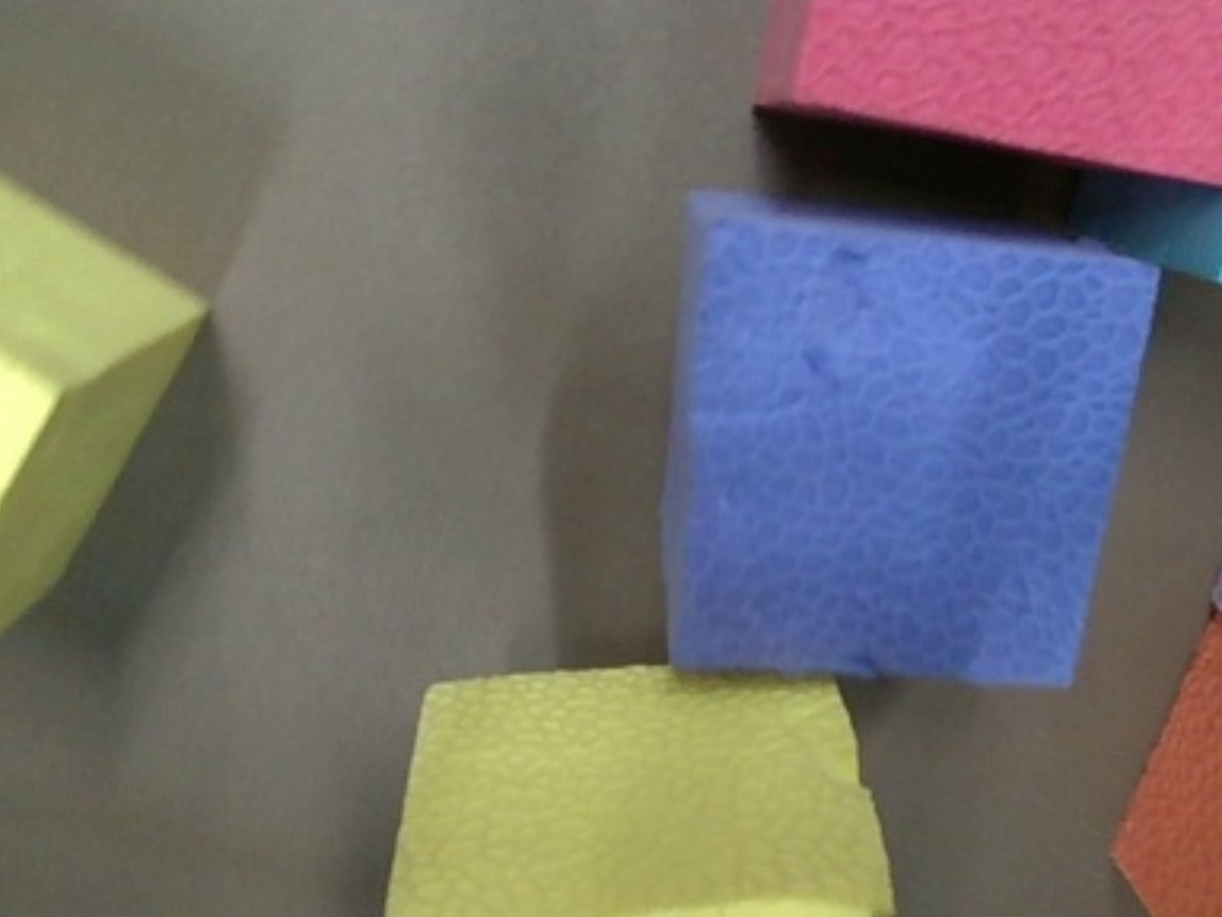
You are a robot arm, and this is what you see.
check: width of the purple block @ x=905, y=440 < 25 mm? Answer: nope
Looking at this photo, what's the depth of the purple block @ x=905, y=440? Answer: 0.159 m
